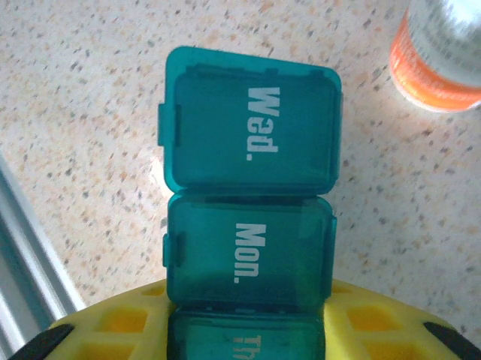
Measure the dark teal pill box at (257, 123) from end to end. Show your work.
Actual span ≈ 4.1 cm
Endpoints: (158, 119), (339, 128)
Apparent span = √((339 - 158)² + (128 - 119)²) = 181 px
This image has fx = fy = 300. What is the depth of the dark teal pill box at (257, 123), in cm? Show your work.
Depth = focal length × actual span / apparent span = 300 × 4.1 / 181 = 6.8 cm
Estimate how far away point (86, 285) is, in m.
0.148
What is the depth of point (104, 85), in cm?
15.1
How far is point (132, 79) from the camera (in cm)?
14.7
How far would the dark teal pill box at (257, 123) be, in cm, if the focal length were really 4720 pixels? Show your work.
Depth = focal length × actual span / apparent span = 4720 × 4.1 / 181 = 106.9 cm
